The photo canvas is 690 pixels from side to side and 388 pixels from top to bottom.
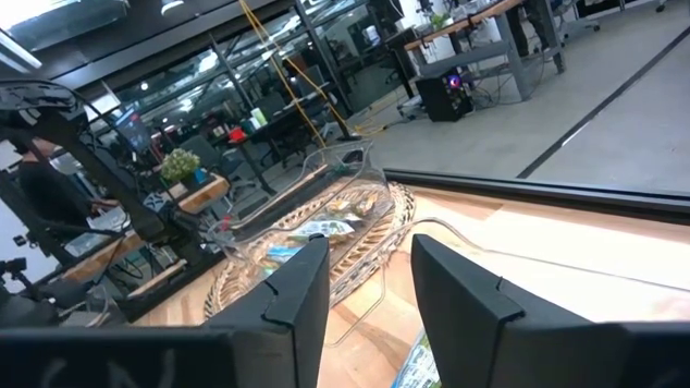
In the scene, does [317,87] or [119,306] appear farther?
[317,87]

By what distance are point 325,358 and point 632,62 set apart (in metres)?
3.63

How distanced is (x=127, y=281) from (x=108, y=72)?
359.0 cm

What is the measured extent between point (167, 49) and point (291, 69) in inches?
61.41

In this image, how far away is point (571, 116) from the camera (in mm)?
2547

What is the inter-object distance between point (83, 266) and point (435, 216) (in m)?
1.63

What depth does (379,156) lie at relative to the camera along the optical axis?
3.95 m

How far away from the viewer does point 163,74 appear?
4.43 m

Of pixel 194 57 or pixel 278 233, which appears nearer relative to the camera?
pixel 278 233

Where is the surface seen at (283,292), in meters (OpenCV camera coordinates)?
(-0.012, 0.019, 0.069)

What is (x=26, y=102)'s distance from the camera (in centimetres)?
51.2

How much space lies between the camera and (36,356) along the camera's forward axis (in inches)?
1.39

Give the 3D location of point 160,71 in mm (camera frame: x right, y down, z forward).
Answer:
(-2312, -1535, 4406)

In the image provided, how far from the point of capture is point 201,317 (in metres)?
0.55

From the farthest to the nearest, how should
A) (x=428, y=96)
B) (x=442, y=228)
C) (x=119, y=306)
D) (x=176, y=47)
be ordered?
1. (x=176, y=47)
2. (x=428, y=96)
3. (x=119, y=306)
4. (x=442, y=228)

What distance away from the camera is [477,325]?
6.7 cm

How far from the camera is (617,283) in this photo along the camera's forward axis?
26.8cm

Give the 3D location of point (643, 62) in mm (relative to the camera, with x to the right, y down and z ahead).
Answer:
(2334, -1024, 2746)

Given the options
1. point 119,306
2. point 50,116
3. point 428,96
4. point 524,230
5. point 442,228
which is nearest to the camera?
point 524,230

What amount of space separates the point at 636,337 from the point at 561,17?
5.00 meters

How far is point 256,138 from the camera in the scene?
15.143 feet

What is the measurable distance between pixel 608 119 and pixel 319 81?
11.880 feet

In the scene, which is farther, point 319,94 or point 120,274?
point 319,94
